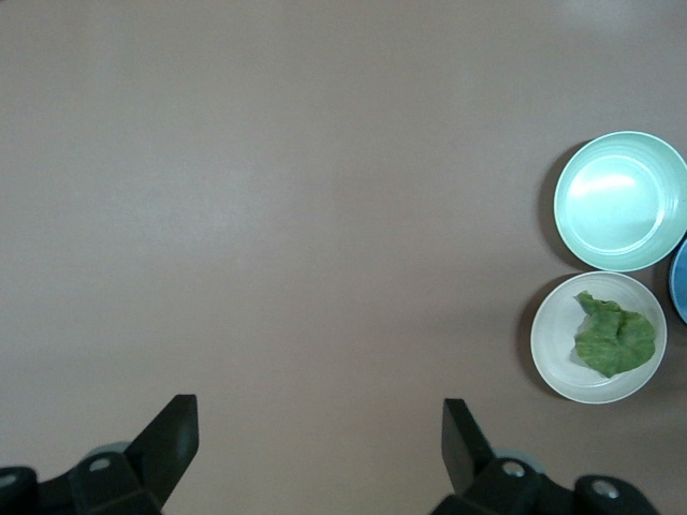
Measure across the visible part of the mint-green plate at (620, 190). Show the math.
True size ≈ 19.6 cm
Edges: (620, 132), (620, 270)
Size in the image = 270 − 132 = 138 px
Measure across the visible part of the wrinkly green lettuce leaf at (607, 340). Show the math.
True size ≈ 9.6 cm
Edges: (594, 369), (622, 309)
Size in the image = √((622 − 594)² + (369 − 309)²) = 66 px
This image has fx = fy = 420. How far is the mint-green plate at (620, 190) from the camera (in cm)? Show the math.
Depth = focal length × true size ÷ size in the image = 420 × 19.6 ÷ 138 = 59.7 cm
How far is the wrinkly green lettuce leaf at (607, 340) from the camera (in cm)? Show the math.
Depth = focal length × true size ÷ size in the image = 420 × 9.6 ÷ 66 = 61.1 cm
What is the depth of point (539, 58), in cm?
59.0
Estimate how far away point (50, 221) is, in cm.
61.2
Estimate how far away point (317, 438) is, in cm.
63.9
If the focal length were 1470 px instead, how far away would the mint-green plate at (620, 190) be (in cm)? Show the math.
Depth = focal length × true size ÷ size in the image = 1470 × 19.6 ÷ 138 = 208.8 cm
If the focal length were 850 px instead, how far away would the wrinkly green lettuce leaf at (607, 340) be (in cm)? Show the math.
Depth = focal length × true size ÷ size in the image = 850 × 9.6 ÷ 66 = 123.6 cm
